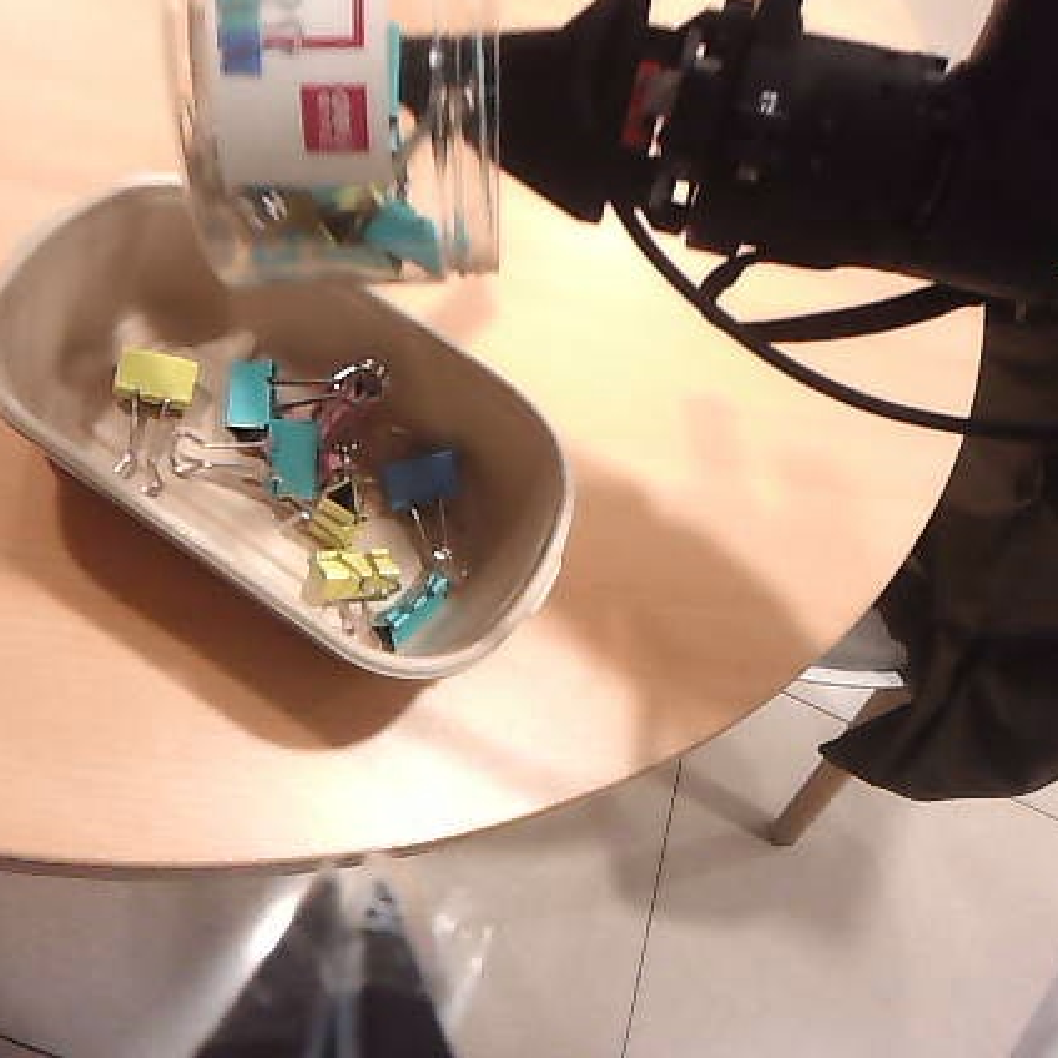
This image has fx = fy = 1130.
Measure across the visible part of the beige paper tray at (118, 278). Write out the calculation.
Actual size ≈ 18.8 cm
Edges: (26, 247), (542, 602)
Size in pixels = √((542 − 26)² + (602 − 247)²) = 626 px
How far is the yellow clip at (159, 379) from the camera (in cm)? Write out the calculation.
Actual size ≈ 2.6 cm
Edges: (115, 371), (194, 386)
Size in pixels = √((194 − 115)² + (386 − 371)²) = 80 px
Depth = focal length × actual size / size in pixels = 1130 × 2.6 / 80 = 36.7 cm
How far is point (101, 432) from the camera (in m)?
0.375
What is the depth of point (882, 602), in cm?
79.1
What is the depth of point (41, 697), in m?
0.335
